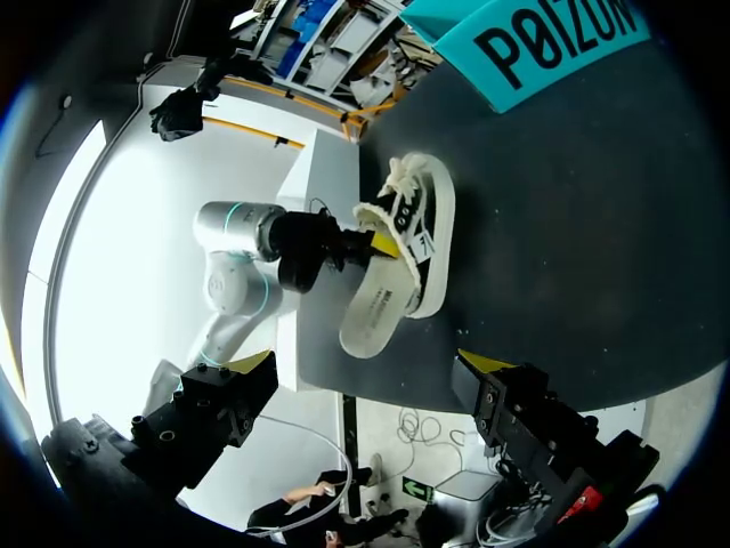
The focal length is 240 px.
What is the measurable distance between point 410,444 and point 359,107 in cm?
304.7

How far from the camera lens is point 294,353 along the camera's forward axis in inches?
47.97

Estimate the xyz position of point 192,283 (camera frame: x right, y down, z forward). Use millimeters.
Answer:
(-1146, 81, 1283)

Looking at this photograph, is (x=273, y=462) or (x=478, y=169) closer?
(x=478, y=169)

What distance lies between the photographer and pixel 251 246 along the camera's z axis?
0.34 metres

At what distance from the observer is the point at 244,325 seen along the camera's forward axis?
371 millimetres

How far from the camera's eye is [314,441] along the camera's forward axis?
1.50 metres

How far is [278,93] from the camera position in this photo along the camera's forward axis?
1560 millimetres

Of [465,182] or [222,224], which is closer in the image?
[465,182]

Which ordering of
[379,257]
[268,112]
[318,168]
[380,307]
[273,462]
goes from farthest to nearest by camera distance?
[268,112] → [273,462] → [318,168] → [379,257] → [380,307]

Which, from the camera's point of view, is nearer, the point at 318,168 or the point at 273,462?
the point at 318,168

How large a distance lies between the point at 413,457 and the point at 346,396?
2.437 feet

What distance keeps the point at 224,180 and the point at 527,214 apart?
6.290 ft

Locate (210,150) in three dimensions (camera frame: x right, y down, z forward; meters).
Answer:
(-1.266, -0.981, 1.471)

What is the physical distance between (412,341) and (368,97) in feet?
8.30

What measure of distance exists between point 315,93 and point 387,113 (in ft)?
6.40

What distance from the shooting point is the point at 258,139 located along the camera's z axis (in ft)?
5.59

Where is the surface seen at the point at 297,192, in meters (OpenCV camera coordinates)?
(-0.258, -0.292, 0.838)

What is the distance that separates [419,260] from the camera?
0.992ft

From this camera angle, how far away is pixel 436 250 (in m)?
0.31

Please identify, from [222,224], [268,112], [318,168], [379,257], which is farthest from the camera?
[268,112]

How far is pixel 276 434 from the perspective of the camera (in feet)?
4.49

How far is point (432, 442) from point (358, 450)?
0.82 metres
